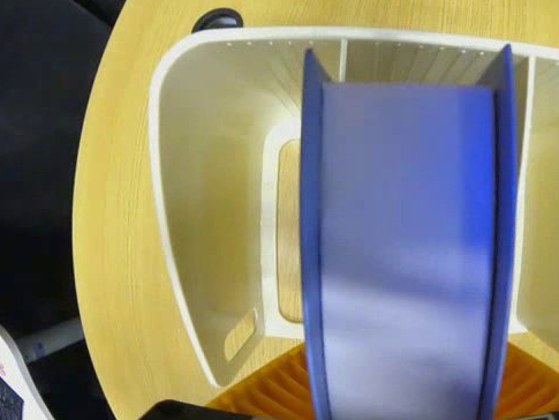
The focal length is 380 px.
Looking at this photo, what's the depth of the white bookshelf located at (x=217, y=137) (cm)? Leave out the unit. 22.4
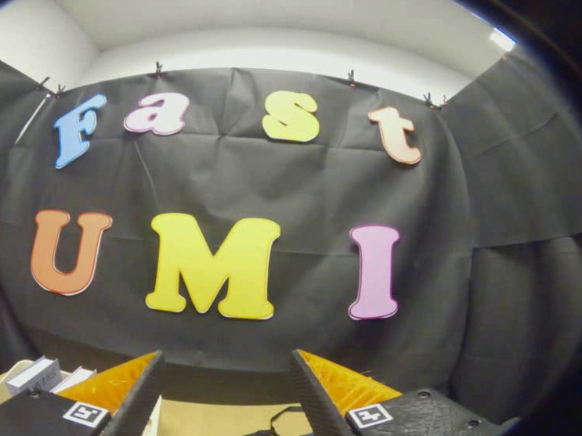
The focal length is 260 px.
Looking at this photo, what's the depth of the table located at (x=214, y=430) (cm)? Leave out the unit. 44.8
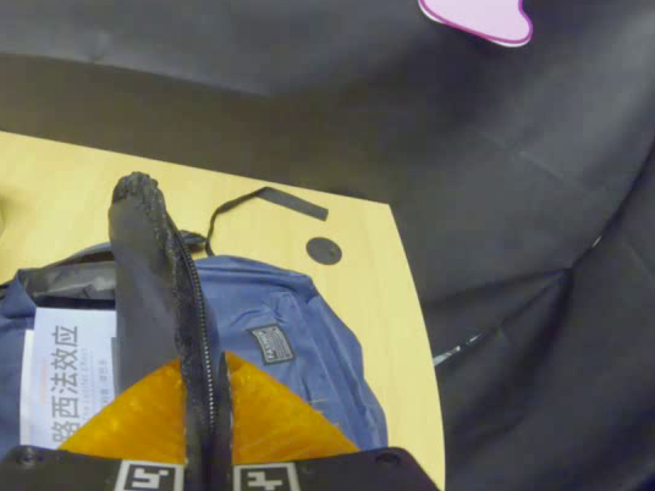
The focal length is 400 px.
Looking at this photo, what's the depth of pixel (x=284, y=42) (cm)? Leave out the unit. 47.3
